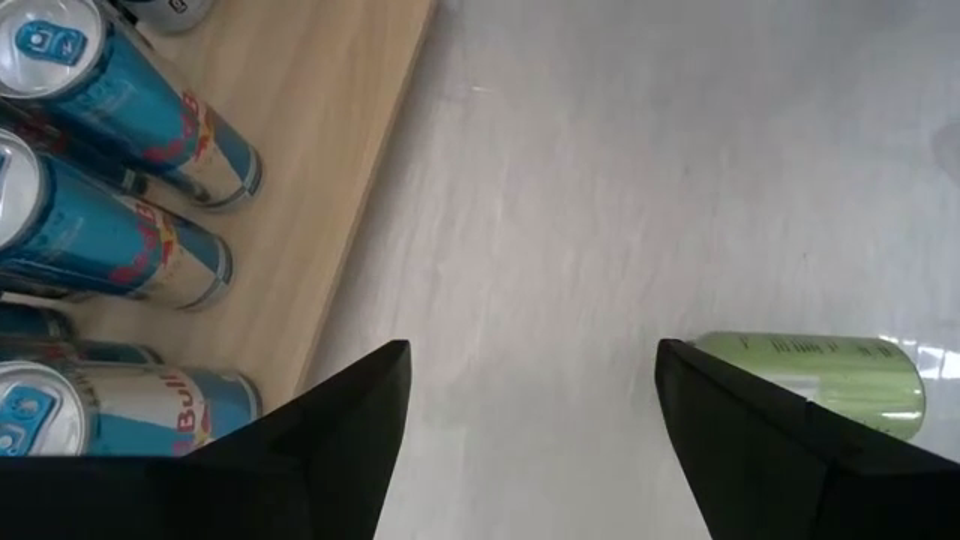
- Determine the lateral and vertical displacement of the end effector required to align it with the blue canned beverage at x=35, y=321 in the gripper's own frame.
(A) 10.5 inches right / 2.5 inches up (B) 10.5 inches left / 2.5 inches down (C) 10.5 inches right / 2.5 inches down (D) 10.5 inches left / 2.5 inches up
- B
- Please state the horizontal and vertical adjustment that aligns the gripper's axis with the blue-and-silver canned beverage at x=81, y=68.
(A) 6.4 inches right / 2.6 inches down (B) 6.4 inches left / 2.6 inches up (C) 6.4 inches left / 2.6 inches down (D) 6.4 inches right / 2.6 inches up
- B
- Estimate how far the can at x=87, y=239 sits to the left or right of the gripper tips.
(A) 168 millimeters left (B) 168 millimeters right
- A
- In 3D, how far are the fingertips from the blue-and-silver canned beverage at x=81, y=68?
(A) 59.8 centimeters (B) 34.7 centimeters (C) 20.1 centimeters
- C
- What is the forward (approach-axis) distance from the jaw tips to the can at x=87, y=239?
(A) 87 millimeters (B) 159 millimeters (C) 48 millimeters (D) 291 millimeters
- A
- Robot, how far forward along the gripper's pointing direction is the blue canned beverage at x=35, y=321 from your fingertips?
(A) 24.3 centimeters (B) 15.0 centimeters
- B
